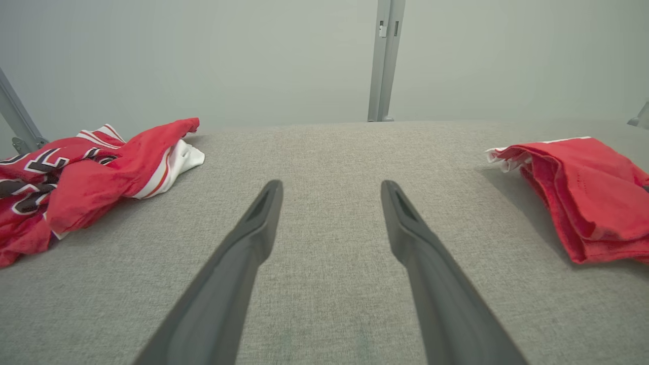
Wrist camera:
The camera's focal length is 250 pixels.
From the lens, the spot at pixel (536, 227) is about 22.3 cm away.
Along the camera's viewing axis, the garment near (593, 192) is 19.1 cm out.
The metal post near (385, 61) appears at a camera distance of 68.0 cm.
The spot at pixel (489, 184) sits 27.4 cm from the camera.
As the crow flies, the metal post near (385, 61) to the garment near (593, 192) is 59.2 cm.
